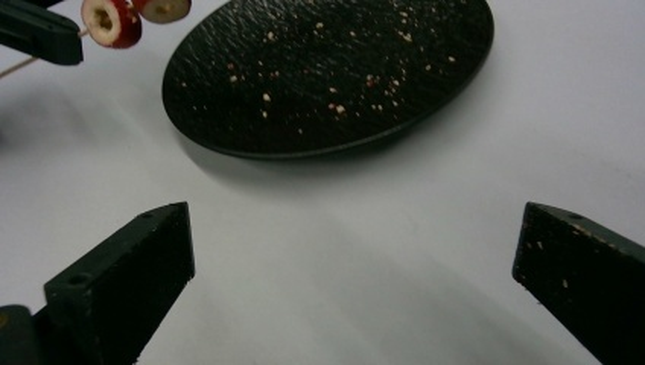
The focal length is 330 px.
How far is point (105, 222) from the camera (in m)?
0.181
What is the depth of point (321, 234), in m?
0.150
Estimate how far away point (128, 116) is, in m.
0.238
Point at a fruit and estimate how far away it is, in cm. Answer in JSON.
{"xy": [114, 23], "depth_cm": 17.8}
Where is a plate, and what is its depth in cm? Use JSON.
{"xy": [327, 69], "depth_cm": 20.6}
